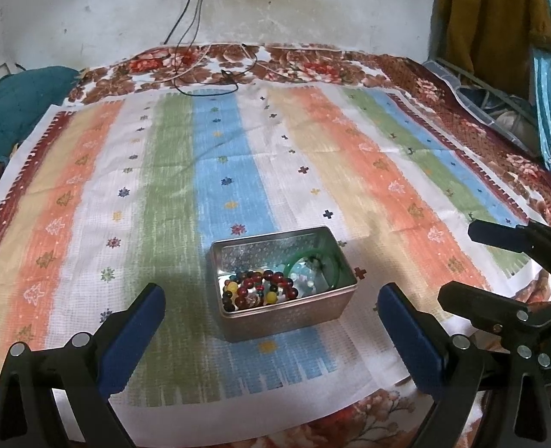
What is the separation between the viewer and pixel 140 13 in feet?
2.24

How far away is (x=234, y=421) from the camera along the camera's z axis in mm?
198

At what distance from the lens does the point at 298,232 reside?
12.27 inches

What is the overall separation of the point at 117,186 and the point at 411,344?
48.6 cm

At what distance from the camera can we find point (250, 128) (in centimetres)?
57.9

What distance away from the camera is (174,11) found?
727mm

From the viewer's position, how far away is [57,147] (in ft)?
1.59

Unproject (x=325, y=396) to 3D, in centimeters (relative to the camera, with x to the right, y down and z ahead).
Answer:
(5.0, 17.3, 22.0)

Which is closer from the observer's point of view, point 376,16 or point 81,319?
point 81,319

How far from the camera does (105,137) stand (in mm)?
520

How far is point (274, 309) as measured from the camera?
0.24m

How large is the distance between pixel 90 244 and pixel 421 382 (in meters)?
0.41

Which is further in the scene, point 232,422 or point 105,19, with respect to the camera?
point 105,19

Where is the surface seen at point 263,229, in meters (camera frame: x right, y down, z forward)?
(-0.017, 0.008, 0.388)

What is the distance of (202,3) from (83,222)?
94.1 centimetres

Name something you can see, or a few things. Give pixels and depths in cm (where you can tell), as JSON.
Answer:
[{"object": "striped cloth", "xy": [224, 171], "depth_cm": 47.1}, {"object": "green bangle", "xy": [312, 263]}, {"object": "open metal tin", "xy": [288, 316], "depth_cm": 25.6}]

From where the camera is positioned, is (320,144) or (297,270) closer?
(297,270)

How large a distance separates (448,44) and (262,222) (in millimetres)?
1330
